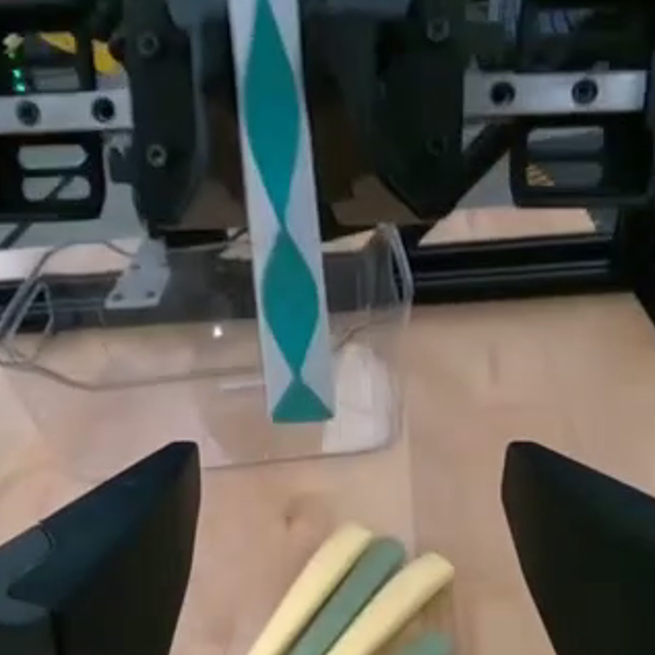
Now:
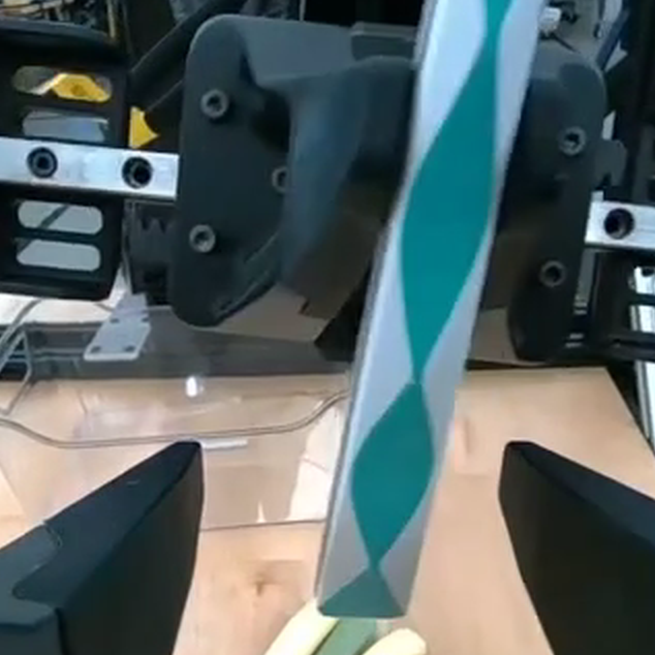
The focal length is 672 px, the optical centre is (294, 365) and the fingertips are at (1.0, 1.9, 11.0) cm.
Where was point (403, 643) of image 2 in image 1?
[429, 569]
